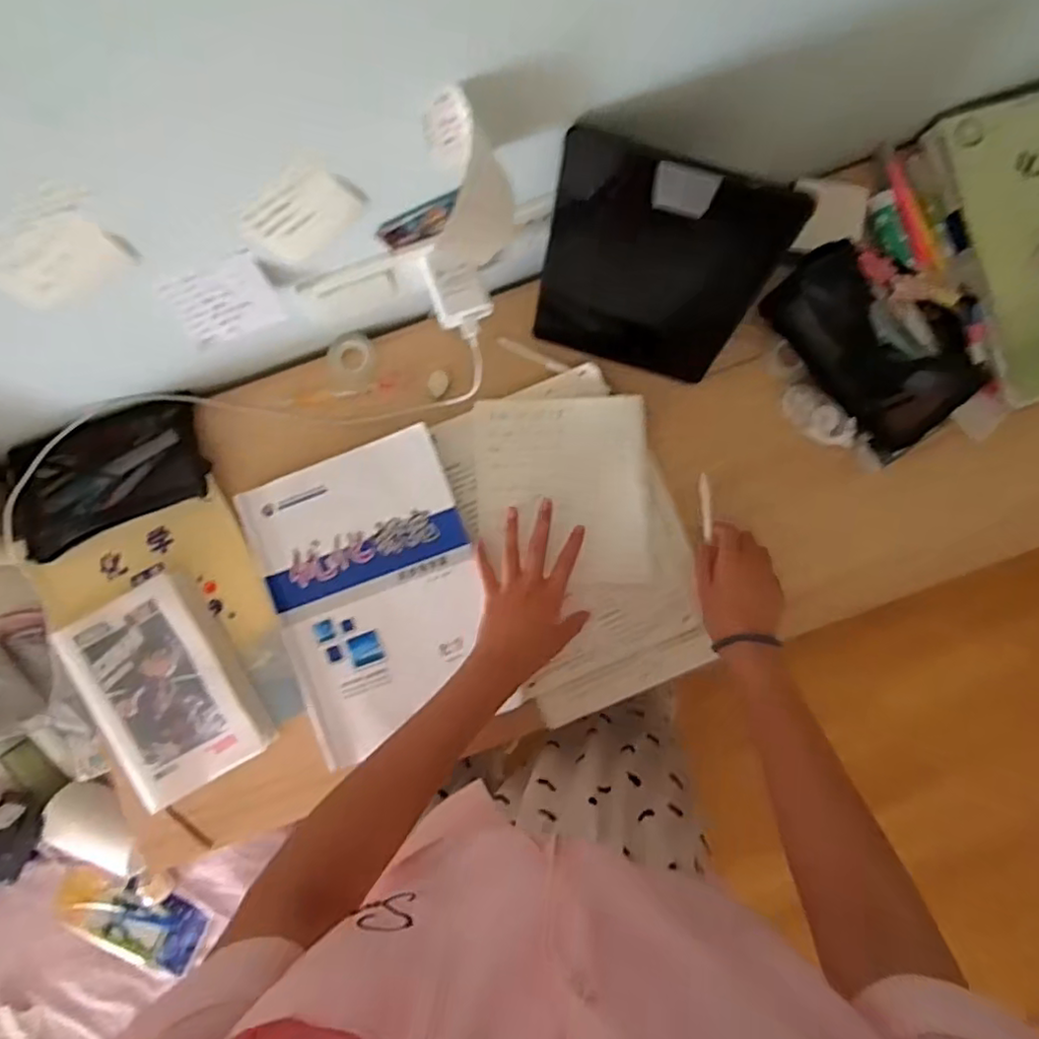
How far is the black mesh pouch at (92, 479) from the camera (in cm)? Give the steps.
Opposite edges: (0, 523), (200, 445)
True size: about 21.8 cm
Size in the image = sqrt((200 - 0)^2 + (523 - 445)^2) = 215 px
Focal length: about 650 px
Depth = focal length * true size / size in the image = 650 * 21.8 / 215 = 65.9 cm
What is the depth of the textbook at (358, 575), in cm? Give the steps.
Opposite edges: (266, 483), (367, 756)
True size: about 29.4 cm
Size in the image = sqrt((367 - 266)^2 + (756 - 483)^2) = 291 px
Depth = focal length * true size / size in the image = 650 * 29.4 / 291 = 65.7 cm
